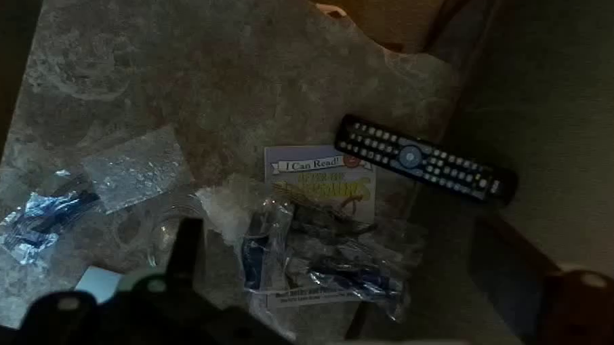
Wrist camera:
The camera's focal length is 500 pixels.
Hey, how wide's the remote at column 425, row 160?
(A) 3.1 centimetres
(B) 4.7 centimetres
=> (B) 4.7 centimetres
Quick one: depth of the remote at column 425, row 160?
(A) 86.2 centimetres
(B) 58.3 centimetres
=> (B) 58.3 centimetres
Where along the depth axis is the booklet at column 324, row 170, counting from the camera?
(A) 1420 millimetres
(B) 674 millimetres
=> (B) 674 millimetres
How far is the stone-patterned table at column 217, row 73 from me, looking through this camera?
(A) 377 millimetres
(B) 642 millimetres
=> (B) 642 millimetres
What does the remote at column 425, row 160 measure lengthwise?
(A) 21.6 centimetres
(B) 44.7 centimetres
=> (A) 21.6 centimetres
